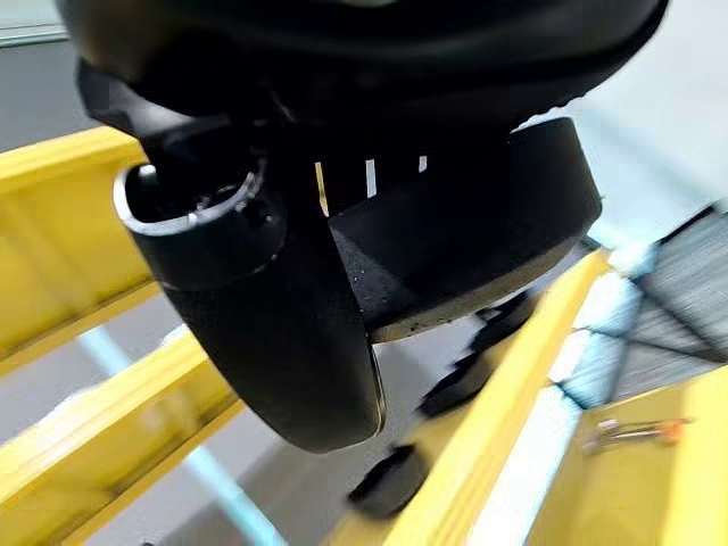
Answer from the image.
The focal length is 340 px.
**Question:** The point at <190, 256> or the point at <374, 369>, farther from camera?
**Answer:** As for the point at <190, 256> and the point at <374, 369>, the farther away is the point at <374, 369>.

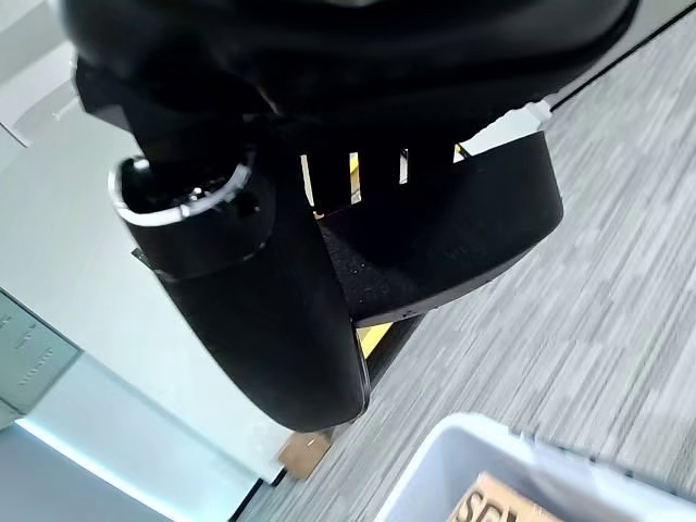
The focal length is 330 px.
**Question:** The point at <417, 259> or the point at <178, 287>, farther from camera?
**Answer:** As for the point at <417, 259> and the point at <178, 287>, the farther away is the point at <417, 259>.

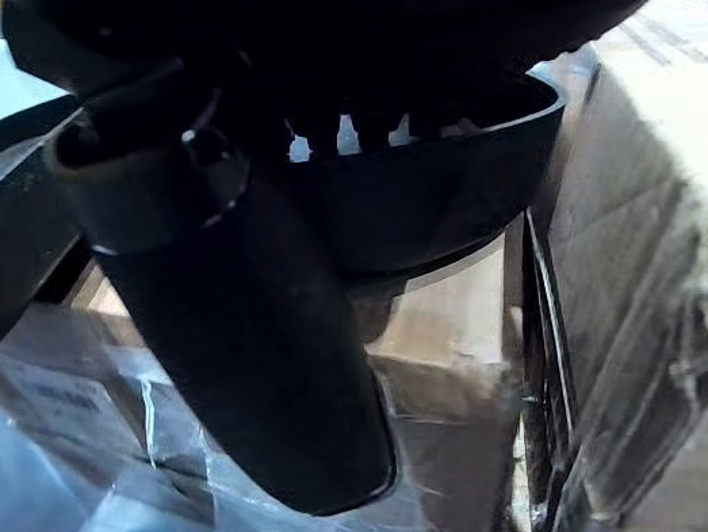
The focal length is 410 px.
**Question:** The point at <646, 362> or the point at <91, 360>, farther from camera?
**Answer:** As for the point at <646, 362> and the point at <91, 360>, the farther away is the point at <91, 360>.

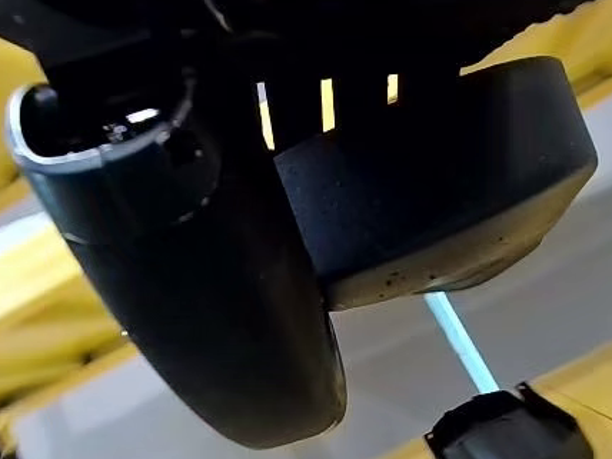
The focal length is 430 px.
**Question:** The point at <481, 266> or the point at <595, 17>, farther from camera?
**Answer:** As for the point at <481, 266> and the point at <595, 17>, the farther away is the point at <595, 17>.

